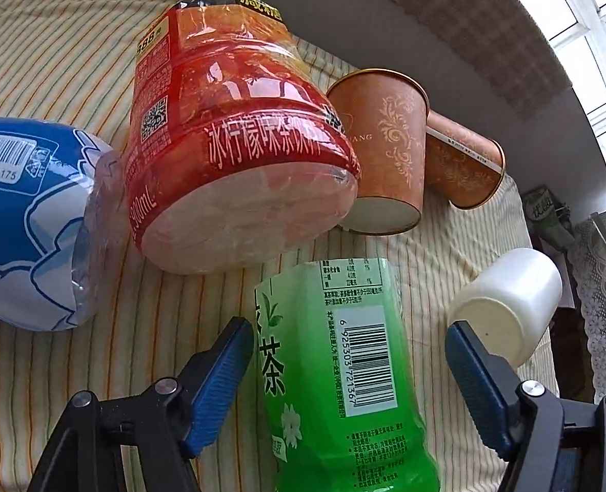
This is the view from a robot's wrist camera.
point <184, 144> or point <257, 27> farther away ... Point <257, 27>
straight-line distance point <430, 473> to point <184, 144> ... 132 millimeters
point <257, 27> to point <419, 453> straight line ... 163 millimeters
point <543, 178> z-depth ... 595 millimeters
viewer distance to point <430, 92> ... 409 millimeters
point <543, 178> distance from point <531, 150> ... 146 millimeters
